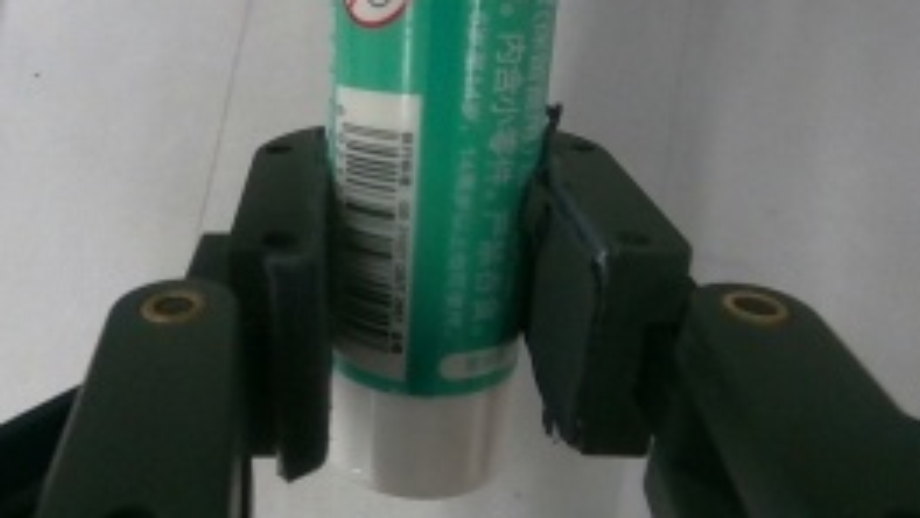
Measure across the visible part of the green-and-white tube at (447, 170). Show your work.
Actual span ≈ 2.0 cm
Endpoints: (337, 169), (529, 172)
Span in the image = √((529 - 337)² + (172 - 169)²) = 192 px
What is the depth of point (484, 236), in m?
0.08
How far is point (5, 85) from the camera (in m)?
0.20
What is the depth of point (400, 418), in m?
0.09
